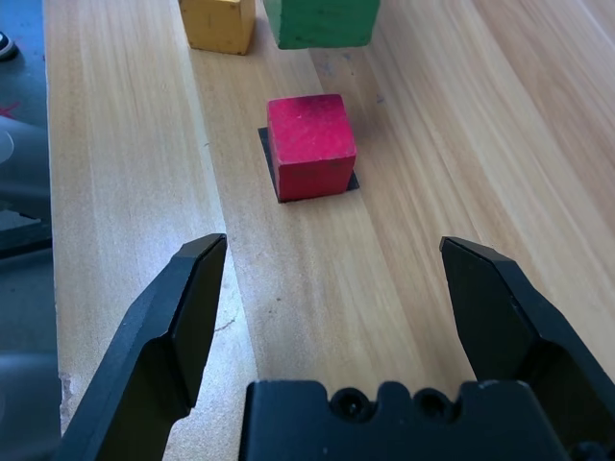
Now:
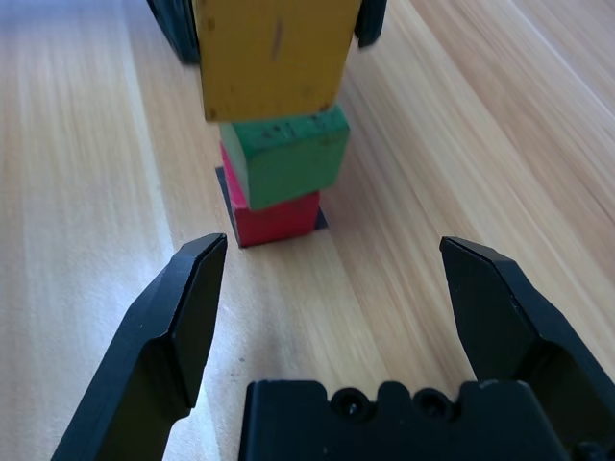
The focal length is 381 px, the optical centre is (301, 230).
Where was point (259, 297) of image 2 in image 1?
[295, 246]
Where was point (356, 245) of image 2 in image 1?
[385, 205]
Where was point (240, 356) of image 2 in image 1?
[277, 296]
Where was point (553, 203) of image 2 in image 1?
[576, 175]
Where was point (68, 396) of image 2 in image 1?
hidden
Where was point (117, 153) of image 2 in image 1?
[169, 111]
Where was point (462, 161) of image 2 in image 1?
[491, 132]
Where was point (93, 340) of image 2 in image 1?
[152, 275]
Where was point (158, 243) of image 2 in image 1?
[206, 195]
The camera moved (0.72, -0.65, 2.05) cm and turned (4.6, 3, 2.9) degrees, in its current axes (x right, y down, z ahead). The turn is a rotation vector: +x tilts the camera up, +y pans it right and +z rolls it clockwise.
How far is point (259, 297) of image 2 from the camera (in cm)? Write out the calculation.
In image 1: (295, 246)
Lens distortion: small
Without the rotation = (295, 246) rotated by (-4.6, -3, -2.9) degrees = (277, 278)
Disparity in y = 278 - 297 = -19 px
Pixels from centre = 278 - 230 = 48 px
Depth = (focal length × move down - pixels from centre × move ahead) / disparity = (381 × (-0.65) - 48 × 2.05) / (-19) = (-247.65 - 98.4) / (-19) = -346.05 / (-19) = 18.2 cm
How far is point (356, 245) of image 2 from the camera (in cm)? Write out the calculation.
In image 1: (385, 205)
Lens distortion: small
Without the rotation = (385, 205) rotated by (-4.6, -3, -2.9) degrees = (364, 232)
Disparity in y = 232 - 245 = -13 px
Pixels from centre = 232 - 230 = 2 px
Depth = (focal length × move down - pixels from centre × move ahead) / disparity = (381 × (-0.65) - 2 × 2.05) / (-13) = (-247.65 - 4.1) / (-13) = -251.75 / (-13) = 19.4 cm
